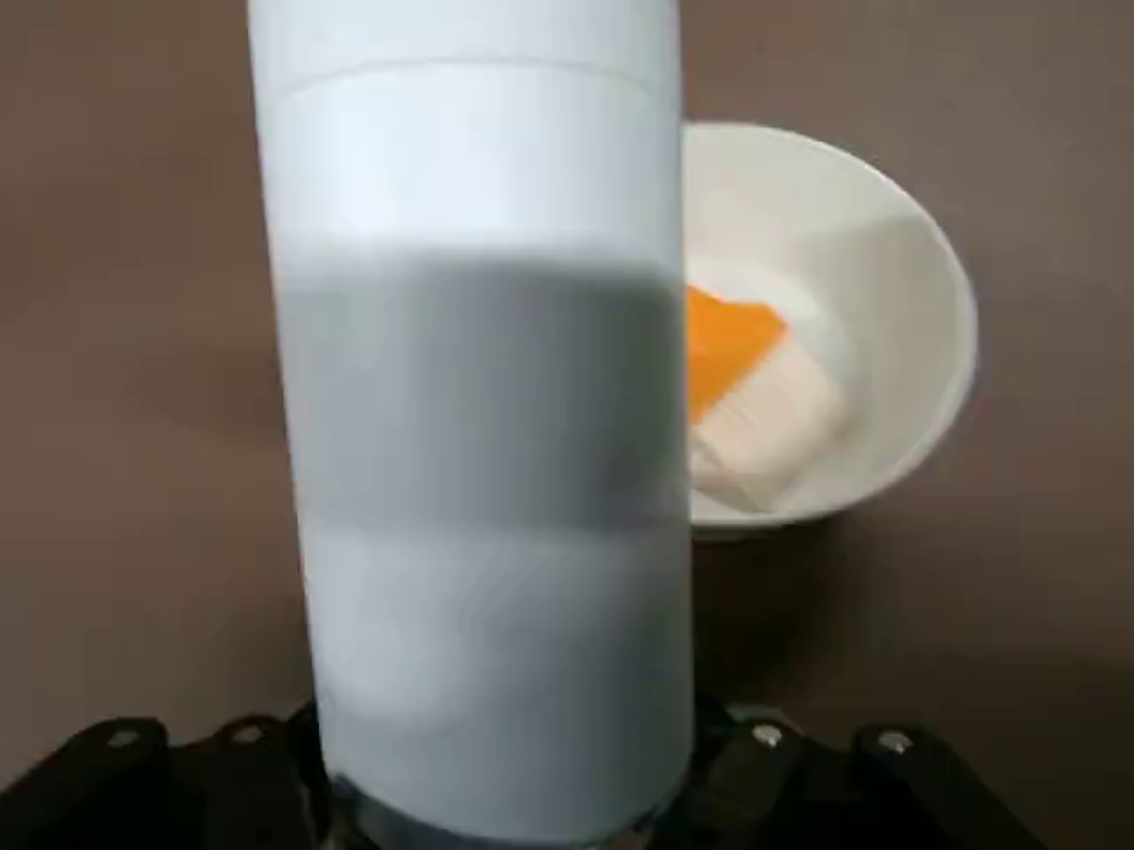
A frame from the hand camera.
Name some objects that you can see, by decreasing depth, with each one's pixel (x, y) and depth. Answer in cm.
- white bowl: [807, 229], 19.7 cm
- orange block: [725, 340], 19.0 cm

